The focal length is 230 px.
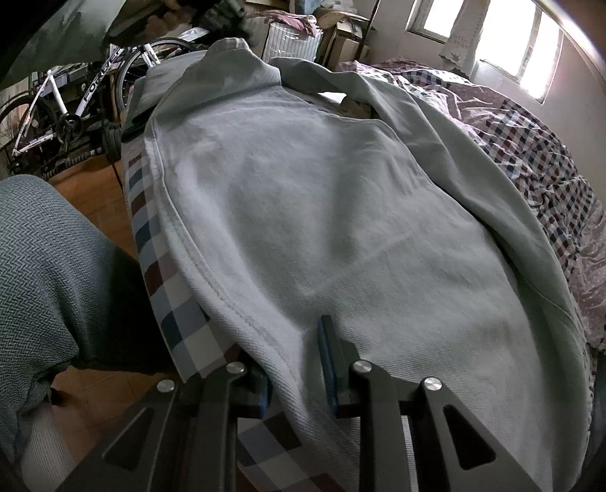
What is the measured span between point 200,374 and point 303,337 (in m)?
0.076

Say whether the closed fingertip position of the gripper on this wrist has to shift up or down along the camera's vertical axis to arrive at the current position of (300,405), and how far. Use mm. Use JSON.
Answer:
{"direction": "down", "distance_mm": 30}

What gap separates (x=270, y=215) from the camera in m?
0.171

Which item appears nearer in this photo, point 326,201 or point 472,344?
point 472,344

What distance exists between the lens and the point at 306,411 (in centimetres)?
9.3

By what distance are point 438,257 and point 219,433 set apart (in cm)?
18.7

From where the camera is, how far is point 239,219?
0.550 ft

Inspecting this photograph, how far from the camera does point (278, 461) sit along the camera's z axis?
9.3 centimetres

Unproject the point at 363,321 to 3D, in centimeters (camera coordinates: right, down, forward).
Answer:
(3.9, 3.7, 13.4)

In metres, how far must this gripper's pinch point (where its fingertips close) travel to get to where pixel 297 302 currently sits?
0.015

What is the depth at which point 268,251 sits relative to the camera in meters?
0.155

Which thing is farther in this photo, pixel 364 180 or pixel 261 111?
pixel 261 111

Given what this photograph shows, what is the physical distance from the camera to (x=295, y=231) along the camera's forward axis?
16.4 cm

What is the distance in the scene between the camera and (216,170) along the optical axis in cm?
19.3

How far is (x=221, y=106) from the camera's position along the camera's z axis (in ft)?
0.882

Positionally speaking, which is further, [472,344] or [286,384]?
[472,344]

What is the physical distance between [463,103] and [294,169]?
85.7cm

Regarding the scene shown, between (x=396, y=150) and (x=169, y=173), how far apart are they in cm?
23.7

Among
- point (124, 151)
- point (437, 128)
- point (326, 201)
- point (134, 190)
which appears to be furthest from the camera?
point (437, 128)

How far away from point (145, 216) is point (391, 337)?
0.788 ft

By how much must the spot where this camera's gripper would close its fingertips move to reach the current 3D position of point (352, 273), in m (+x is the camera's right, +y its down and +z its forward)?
(0.034, -0.029, 0.021)

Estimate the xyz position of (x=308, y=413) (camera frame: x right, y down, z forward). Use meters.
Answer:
(0.004, 0.071, 0.093)

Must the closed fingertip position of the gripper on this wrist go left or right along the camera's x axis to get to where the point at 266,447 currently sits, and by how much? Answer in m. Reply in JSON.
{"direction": "left", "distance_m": 0.020}

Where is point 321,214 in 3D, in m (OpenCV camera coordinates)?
(0.017, -0.036, 0.175)

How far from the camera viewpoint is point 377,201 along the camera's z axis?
7.27 inches

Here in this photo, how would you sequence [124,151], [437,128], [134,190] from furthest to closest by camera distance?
[437,128]
[124,151]
[134,190]

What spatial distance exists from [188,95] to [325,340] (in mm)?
357
